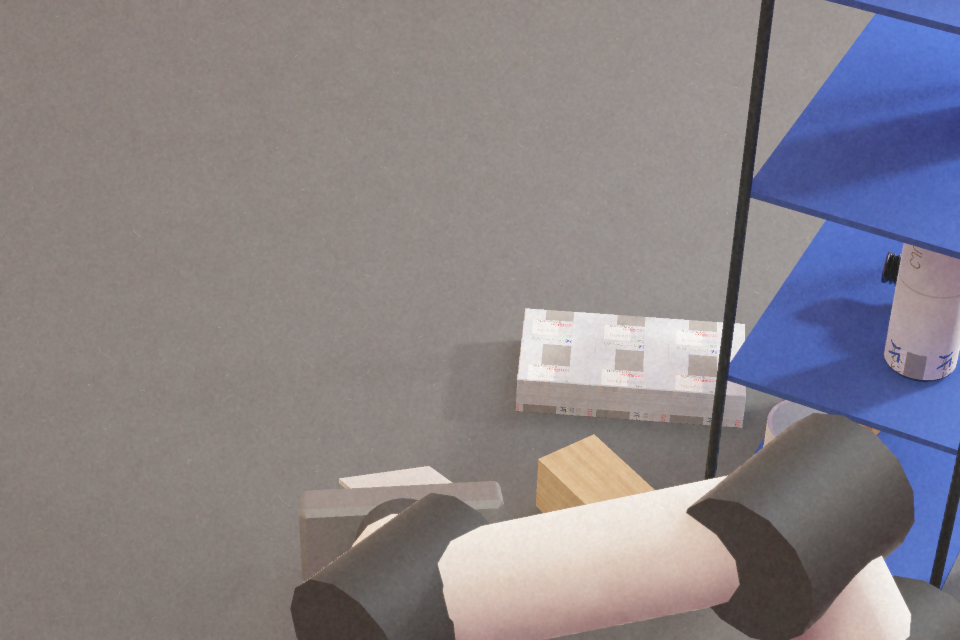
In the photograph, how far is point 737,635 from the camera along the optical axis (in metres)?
1.59

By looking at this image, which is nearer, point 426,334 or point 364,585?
point 364,585

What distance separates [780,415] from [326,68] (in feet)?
2.45

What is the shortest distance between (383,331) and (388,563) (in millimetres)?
597

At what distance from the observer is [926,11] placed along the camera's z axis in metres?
1.34

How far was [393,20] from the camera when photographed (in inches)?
90.57

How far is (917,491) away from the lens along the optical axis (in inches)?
67.58

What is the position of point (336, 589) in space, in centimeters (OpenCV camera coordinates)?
(-8.6, 16.1, 127.7)

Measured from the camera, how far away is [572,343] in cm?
180.8

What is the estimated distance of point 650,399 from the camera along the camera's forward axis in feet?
5.81

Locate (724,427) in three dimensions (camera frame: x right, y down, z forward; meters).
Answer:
(0.204, 0.089, 1.781)

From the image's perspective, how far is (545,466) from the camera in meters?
1.66

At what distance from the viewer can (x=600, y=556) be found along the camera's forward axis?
1276 mm

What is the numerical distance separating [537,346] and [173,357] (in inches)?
12.34

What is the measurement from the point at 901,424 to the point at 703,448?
0.854 ft

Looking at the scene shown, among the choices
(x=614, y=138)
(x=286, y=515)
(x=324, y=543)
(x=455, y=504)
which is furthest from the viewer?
(x=614, y=138)

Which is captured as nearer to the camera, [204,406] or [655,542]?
[655,542]
